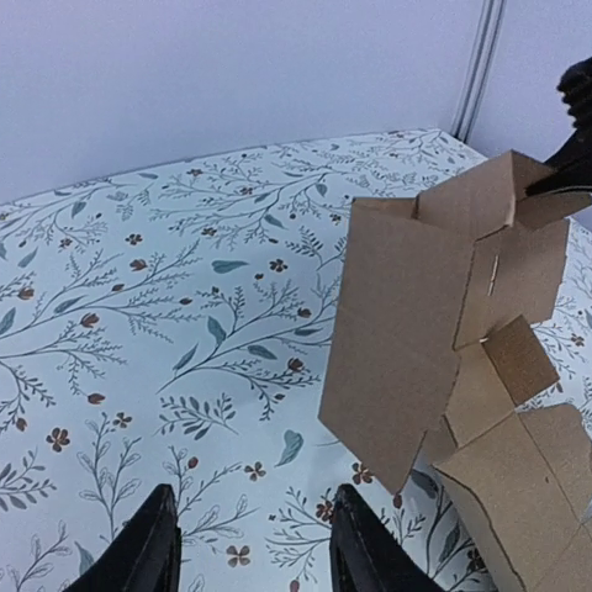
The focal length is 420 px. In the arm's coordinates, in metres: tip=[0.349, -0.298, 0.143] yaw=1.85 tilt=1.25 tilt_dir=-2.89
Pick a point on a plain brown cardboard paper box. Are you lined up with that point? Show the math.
Plain brown cardboard paper box: pixel (450, 271)
Where the gripper would land, going straight down: (234, 579)
Error right in the picture ≈ 0.066 m
Error up in the picture ≈ 0.072 m
Picture right, in the arm's axes = (cos(yaw), sin(yaw)) = (cos(1.85), sin(1.85)) = (-0.276, 0.961)
Picture up, in the arm's axes = (-sin(yaw), cos(yaw)) = (-0.961, -0.276)
Move = error right × picture right + error up × picture up = 0.066 × (-0.276, 0.961) + 0.072 × (-0.961, -0.276) = (-0.087, 0.044) m
Target = tip + move = (0.349, -0.298) + (-0.087, 0.044) = (0.262, -0.254) m
Length of the move = √((-0.087)² + 0.044²) = 0.097 m
Lined up (within 0.02 m)? 0.097 ≥ 0.02, so no
